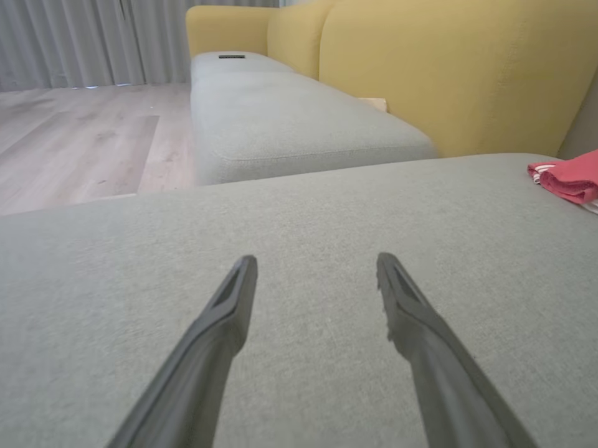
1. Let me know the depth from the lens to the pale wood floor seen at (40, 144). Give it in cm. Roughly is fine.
167
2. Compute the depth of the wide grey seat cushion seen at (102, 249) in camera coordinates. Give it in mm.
281
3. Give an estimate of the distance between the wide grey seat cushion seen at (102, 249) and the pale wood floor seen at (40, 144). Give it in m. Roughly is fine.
1.90
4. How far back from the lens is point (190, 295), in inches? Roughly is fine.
9
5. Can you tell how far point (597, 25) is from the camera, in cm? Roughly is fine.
59
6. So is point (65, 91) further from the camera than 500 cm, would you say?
No
